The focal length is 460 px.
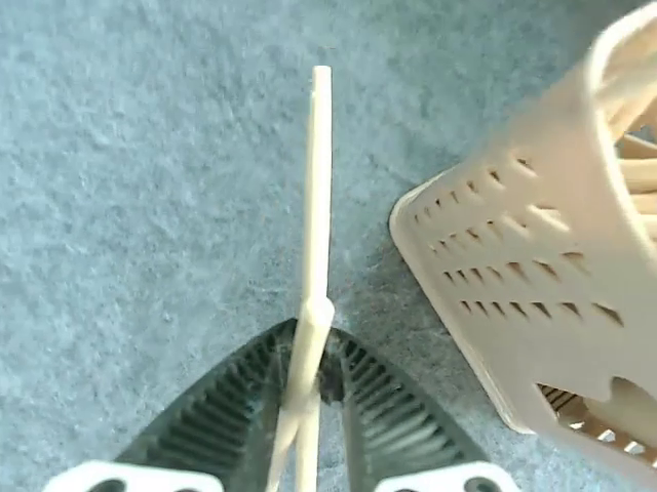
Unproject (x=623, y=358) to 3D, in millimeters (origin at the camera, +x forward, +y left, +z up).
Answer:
(126, -77, -30)

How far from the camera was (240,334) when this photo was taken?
0.230 m

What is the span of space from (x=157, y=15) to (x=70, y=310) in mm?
153

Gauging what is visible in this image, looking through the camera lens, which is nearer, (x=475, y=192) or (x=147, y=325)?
(x=475, y=192)

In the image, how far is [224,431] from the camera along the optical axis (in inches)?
3.44

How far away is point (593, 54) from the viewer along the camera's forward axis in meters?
0.092

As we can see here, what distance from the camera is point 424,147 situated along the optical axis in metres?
0.256

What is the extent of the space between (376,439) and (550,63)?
0.263 meters

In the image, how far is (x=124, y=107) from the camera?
0.759ft

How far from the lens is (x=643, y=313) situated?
4.28 inches

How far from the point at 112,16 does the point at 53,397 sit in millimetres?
188

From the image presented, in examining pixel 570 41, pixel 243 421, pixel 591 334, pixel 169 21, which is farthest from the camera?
pixel 570 41

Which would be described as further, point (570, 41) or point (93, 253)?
point (570, 41)

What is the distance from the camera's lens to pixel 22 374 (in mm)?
212

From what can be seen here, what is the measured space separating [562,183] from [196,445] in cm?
9.7

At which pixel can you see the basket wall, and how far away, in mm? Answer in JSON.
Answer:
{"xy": [535, 256], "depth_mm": 139}

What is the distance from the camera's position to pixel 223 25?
243mm

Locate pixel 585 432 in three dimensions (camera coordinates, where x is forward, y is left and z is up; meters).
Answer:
(0.180, -0.095, -0.072)
